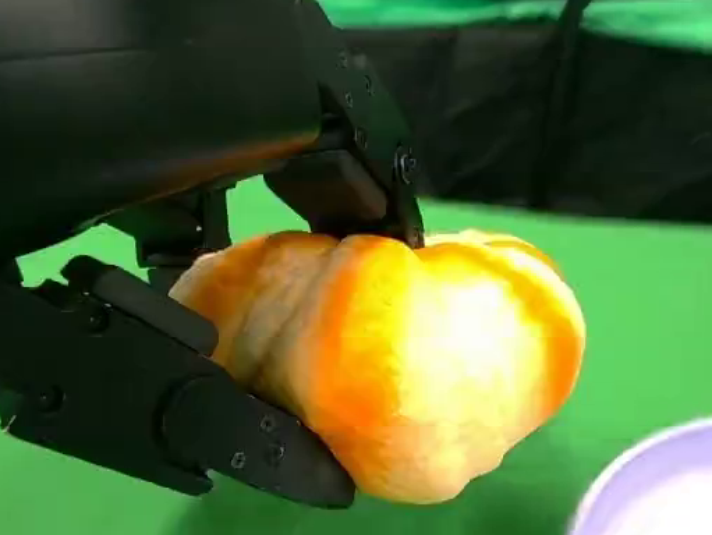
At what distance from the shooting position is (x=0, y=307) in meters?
0.068

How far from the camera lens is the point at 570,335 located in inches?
5.06

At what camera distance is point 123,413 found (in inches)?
3.17

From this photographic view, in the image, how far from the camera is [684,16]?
28.51 inches

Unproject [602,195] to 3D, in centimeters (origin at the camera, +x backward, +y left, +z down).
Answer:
(-74.8, -32.8, -9.5)

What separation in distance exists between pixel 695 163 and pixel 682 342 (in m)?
0.536

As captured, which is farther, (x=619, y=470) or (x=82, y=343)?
(x=619, y=470)

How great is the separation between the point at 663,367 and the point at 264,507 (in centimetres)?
18.3

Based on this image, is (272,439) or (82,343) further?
(272,439)

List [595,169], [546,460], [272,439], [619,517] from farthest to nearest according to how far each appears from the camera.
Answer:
[595,169]
[546,460]
[619,517]
[272,439]

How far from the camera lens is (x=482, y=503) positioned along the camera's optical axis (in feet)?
0.606

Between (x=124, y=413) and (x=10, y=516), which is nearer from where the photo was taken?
(x=124, y=413)

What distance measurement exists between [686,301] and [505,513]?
0.177 metres

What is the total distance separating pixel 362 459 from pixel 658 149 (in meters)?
0.728

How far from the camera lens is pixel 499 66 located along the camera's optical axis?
0.729 m

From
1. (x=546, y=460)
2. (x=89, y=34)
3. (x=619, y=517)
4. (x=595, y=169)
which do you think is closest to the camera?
(x=89, y=34)

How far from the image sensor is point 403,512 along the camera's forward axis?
0.596 ft

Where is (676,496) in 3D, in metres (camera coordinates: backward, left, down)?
(-0.165, -0.097, 0.069)

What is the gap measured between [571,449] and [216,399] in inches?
6.35

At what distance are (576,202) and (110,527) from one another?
0.723m

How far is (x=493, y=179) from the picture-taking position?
2.595 feet

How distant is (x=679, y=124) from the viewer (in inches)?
27.07

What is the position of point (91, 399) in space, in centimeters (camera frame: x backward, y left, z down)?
(-7.7, 3.8, 1.9)
